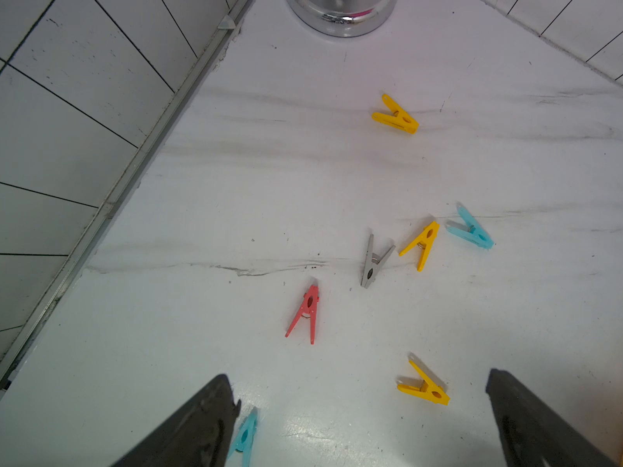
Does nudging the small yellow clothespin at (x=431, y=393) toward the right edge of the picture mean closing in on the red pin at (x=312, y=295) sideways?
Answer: no
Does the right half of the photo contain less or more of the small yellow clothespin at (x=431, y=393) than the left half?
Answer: more
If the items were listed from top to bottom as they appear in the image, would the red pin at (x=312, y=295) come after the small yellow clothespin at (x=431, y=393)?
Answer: no
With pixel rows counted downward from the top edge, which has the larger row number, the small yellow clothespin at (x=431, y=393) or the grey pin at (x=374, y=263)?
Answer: the small yellow clothespin
